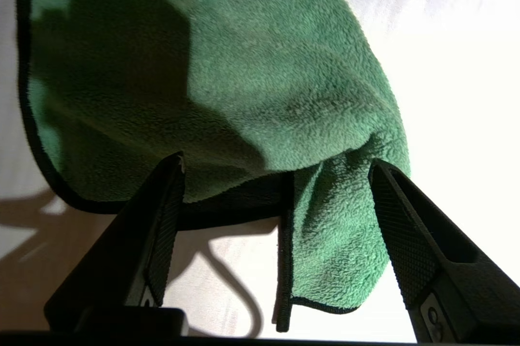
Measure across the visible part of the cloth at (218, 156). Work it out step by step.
True span ≈ 18.4 cm
Edges: (35, 156), (407, 156)
Apparent span = 407 - 35 = 372 px
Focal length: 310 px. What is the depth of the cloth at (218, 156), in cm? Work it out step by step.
Distance from the camera = focal length · true span / apparent span = 310 · 18.4 / 372 = 15.3 cm
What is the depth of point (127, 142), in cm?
15.6
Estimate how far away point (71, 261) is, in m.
0.180
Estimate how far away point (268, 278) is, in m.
0.207
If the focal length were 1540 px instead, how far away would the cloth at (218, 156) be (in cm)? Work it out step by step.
Distance from the camera = focal length · true span / apparent span = 1540 · 18.4 / 372 = 76.2 cm
